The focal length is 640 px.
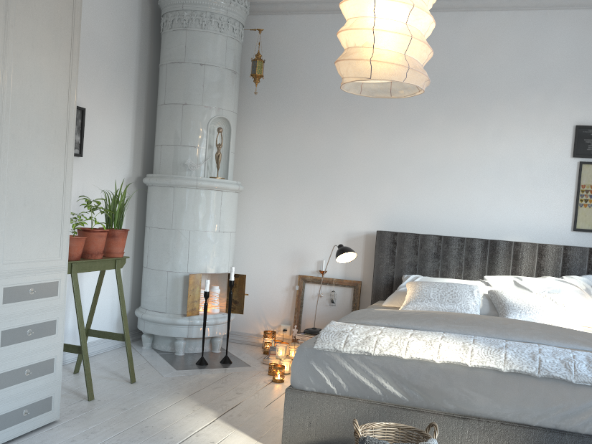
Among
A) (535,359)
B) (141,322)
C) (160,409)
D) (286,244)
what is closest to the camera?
(535,359)

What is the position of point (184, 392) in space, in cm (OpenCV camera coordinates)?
(-68, 103, 383)

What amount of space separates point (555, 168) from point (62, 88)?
3.39 metres

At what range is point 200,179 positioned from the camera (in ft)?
15.5

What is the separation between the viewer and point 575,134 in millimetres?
4585

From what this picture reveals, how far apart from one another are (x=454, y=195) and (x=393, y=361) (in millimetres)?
2335

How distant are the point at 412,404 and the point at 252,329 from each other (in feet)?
8.98

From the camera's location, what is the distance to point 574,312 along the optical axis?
4112mm

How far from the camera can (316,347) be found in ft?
9.54

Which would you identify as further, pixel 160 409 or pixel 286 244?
pixel 286 244

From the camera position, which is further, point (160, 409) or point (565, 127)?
point (565, 127)

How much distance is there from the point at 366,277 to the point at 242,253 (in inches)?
42.5

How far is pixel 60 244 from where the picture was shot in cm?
313

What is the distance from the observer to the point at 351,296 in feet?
16.7

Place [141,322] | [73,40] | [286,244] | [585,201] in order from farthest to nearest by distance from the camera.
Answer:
[286,244]
[141,322]
[585,201]
[73,40]

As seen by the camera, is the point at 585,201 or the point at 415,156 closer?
the point at 585,201

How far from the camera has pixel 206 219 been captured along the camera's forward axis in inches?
187

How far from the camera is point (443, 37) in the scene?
489cm

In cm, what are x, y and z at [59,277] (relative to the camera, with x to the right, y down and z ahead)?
(-116, 27, 313)

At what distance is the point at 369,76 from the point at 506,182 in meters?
2.96

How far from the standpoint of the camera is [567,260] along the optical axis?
4.44 m

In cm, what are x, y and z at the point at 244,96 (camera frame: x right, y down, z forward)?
(-43, -105, 540)

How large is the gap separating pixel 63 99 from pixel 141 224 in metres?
2.19
